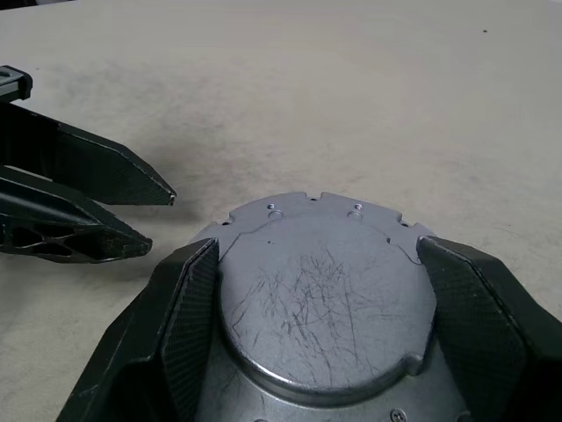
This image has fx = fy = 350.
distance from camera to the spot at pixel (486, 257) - 7.7 centimeters
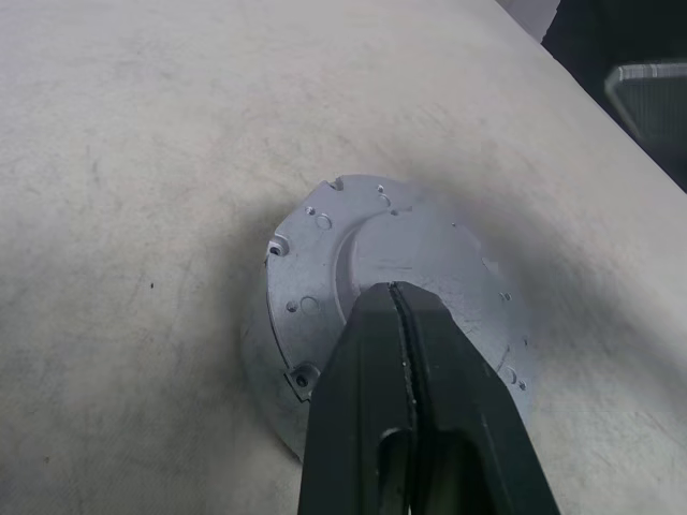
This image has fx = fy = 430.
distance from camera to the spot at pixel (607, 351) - 19.2 centimeters
